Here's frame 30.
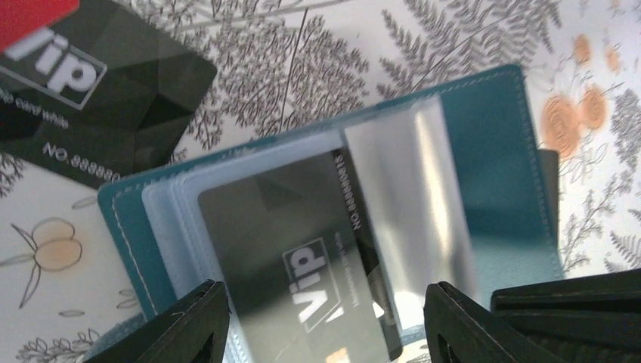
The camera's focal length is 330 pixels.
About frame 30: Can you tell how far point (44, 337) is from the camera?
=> Approx. 9.2 cm.
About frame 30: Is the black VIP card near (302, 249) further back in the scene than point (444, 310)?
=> Yes.
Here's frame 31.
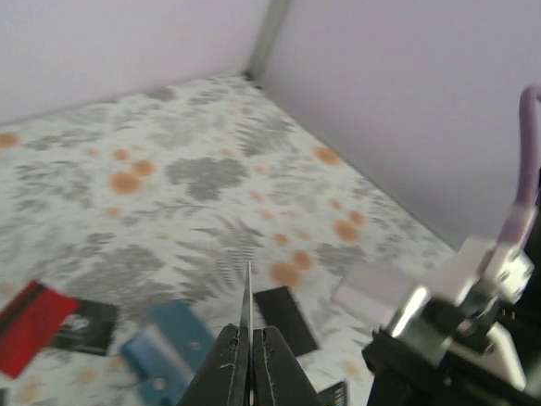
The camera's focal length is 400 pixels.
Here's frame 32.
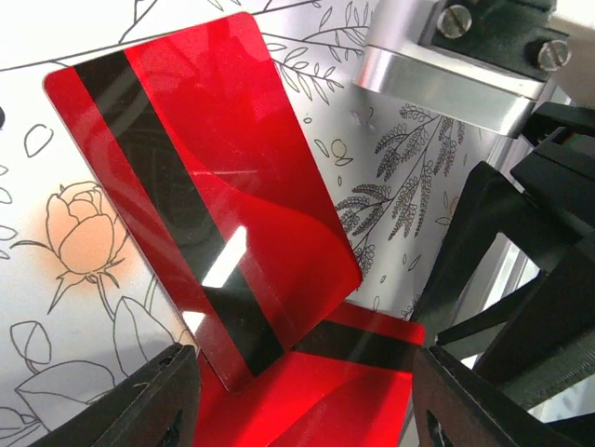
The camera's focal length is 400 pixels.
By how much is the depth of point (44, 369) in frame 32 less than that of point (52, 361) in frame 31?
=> 26.5 cm.
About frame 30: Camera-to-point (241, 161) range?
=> Approx. 10.2 cm.
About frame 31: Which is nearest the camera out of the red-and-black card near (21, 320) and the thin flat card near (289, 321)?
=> The red-and-black card.
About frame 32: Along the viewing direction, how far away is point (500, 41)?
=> Approx. 7.8 cm.
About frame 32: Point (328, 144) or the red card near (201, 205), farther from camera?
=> Point (328, 144).
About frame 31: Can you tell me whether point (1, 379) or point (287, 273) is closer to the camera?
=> Point (1, 379).
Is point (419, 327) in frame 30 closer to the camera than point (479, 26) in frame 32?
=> No.
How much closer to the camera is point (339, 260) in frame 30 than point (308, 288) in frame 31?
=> 39.5 cm.
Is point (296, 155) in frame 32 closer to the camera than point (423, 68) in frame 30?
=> Yes.
